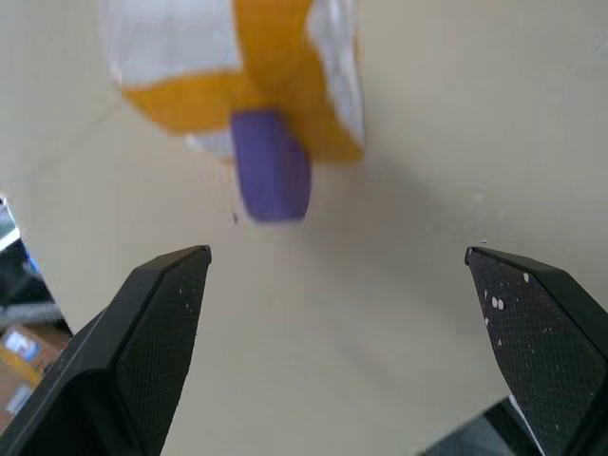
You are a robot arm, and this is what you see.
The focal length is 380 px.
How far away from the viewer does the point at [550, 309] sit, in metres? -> Estimated at 0.070 m.
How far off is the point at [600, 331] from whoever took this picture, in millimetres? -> It's 62 mm away.
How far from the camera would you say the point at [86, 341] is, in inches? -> About 2.4 in from the camera.
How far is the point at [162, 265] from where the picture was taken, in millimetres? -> The depth is 78 mm.
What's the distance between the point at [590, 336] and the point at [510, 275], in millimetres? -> Just about 23 mm.
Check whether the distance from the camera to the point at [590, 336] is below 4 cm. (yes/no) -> No
